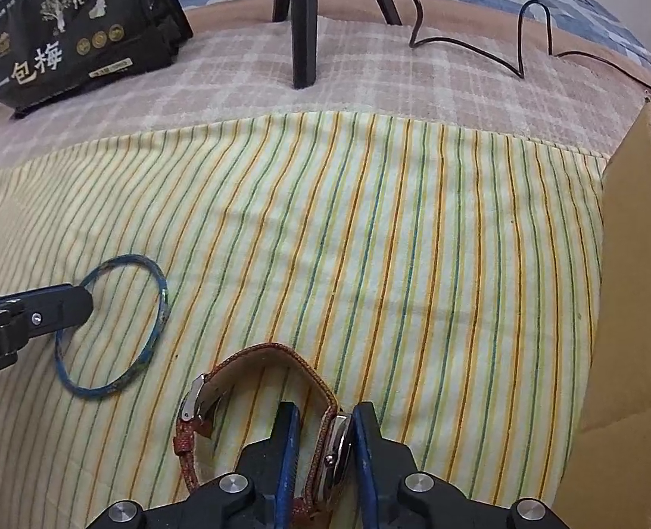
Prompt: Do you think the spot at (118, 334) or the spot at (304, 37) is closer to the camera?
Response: The spot at (118, 334)

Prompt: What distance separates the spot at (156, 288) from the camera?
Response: Around 14.7 centimeters

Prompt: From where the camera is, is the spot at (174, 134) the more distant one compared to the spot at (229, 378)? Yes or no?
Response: Yes

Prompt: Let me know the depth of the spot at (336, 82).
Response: Around 21.8 centimeters

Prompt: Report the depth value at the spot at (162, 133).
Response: Around 20.0 centimeters

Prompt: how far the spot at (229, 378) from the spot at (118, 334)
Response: Around 5.9 centimeters

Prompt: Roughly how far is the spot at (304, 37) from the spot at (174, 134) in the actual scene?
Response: Around 10.7 centimeters

